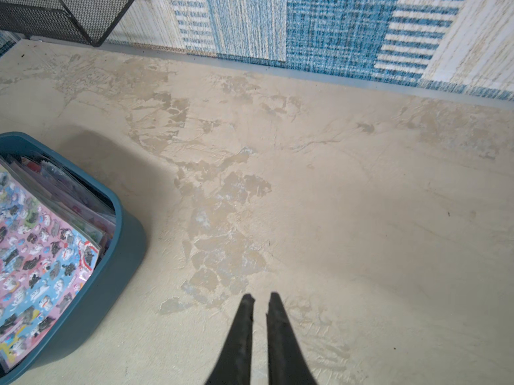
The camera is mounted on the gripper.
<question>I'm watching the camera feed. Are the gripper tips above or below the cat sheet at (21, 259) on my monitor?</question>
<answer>below</answer>
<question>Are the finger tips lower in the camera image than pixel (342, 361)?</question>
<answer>no</answer>
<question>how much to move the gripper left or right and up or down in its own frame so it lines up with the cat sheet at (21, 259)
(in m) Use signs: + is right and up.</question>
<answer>-0.234, -0.071</answer>
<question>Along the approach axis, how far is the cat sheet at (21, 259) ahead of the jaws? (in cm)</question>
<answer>10.0</answer>
